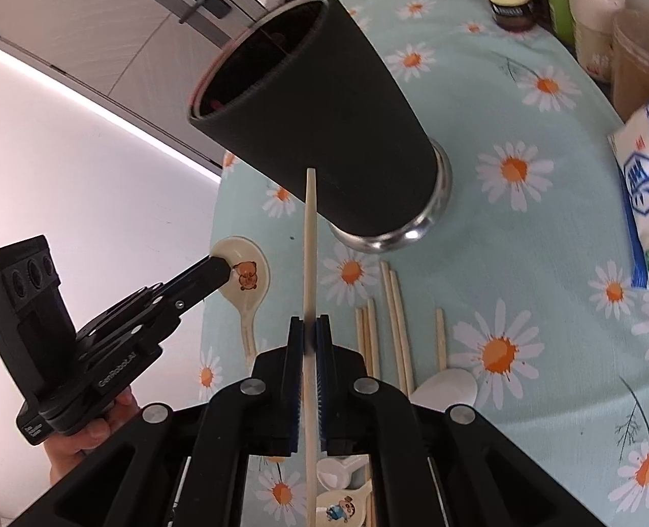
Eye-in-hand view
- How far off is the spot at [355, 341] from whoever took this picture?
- About 233 millimeters from the camera.
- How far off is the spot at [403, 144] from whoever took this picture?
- About 175 millimeters from the camera.
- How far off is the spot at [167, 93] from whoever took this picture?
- About 1175 millimeters from the camera.
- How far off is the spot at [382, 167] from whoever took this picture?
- About 174 millimeters from the camera.
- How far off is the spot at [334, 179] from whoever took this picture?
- About 172 millimeters from the camera.
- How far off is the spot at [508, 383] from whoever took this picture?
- About 161 millimeters from the camera.
